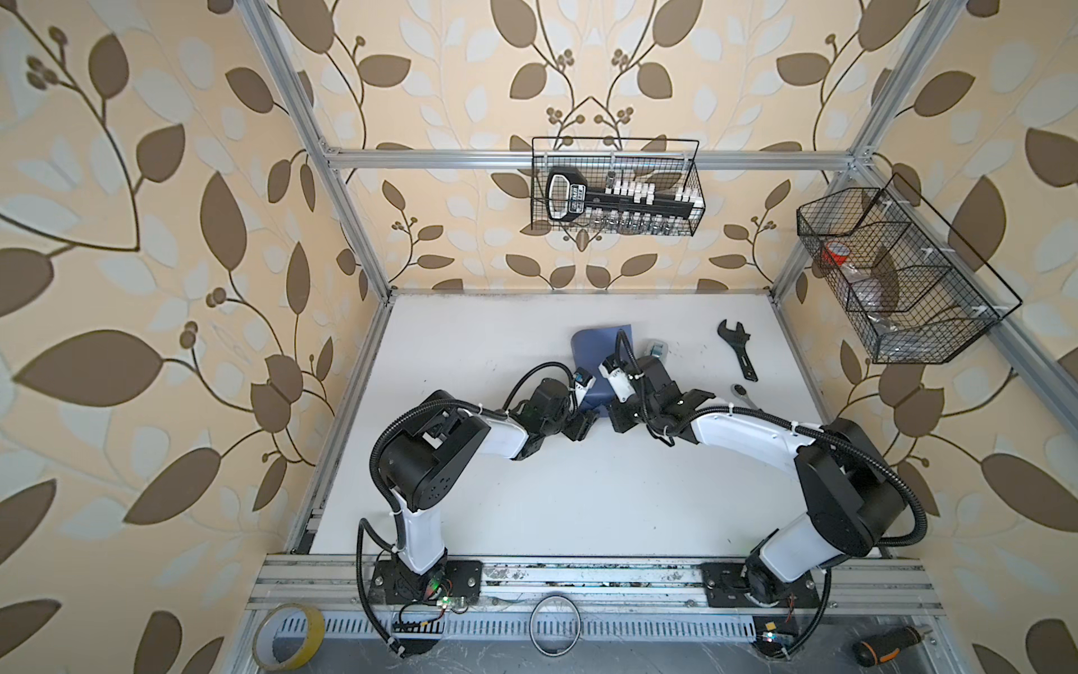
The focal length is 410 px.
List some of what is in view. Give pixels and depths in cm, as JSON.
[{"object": "grey ring", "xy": [536, 605], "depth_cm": 69.2}, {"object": "orange black screwdriver", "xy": [872, 650], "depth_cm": 66.5}, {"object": "red capped plastic item", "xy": [835, 249], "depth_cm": 89.5}, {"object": "black adjustable wrench", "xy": [738, 337], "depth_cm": 110.7}, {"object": "red handled ratchet wrench", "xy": [736, 388], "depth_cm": 100.3}, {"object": "aluminium base rail", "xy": [291, 599], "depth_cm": 74.7}]
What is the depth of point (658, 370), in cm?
70.9
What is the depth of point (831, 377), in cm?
103.9
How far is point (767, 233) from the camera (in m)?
1.101
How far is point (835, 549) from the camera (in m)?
0.482
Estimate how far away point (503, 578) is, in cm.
76.6
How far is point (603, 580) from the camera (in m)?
0.764
